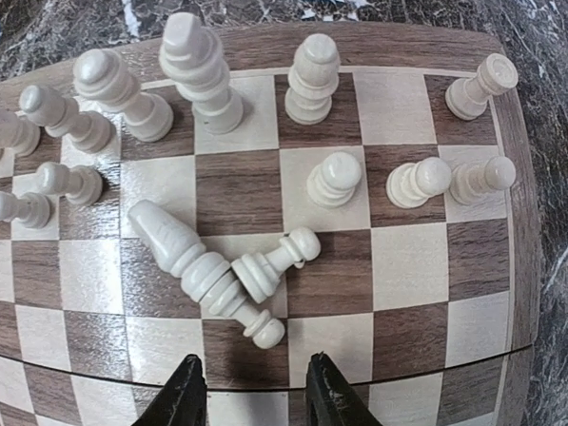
Relative to the gripper, is the board seen at (x=412, y=294) on the left?
a: Yes
b: No
Answer: b
Along the gripper's pointing direction, would the board seen at (x=412, y=294) lie beyond a 0.008m advance?
a: Yes
b: No
Answer: a
Which way, up or down in its own camera frame, should the end effector shift to point directly at the board seen at (x=412, y=294)?
a: up
b: down
Answer: a
